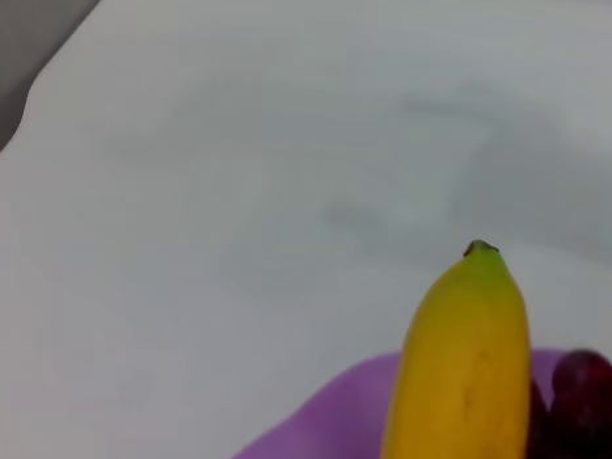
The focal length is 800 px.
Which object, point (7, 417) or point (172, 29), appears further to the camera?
point (172, 29)

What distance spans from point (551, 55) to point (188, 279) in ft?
0.703

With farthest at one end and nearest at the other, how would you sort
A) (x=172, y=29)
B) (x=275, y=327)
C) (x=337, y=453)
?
(x=172, y=29) → (x=275, y=327) → (x=337, y=453)

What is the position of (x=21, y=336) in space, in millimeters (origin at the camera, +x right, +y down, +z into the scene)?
(-151, 57, 417)

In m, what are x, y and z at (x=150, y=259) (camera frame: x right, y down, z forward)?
(-0.083, 0.016, 0.420)

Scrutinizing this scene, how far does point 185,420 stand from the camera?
35.8 centimetres

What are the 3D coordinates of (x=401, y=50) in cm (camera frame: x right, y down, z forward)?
(5.3, -9.9, 44.9)

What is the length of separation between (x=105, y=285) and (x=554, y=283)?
8.80 inches

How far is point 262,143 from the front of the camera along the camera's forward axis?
0.442m

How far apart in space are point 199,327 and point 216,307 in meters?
0.013

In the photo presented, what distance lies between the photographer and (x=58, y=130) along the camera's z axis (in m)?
0.505

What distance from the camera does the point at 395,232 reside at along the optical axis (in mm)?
380

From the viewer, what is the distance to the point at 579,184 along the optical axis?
364mm

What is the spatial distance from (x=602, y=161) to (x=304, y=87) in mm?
168

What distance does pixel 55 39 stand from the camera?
0.553m

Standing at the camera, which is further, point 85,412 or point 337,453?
point 85,412

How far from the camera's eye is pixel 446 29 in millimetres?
446

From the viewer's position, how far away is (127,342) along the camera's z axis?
0.393 meters

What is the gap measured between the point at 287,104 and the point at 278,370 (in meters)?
0.165

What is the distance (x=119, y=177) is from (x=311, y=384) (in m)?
0.188

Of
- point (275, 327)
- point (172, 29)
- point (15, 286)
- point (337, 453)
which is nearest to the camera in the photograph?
point (337, 453)

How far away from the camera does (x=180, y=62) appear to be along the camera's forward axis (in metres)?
0.506

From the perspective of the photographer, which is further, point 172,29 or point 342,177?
point 172,29
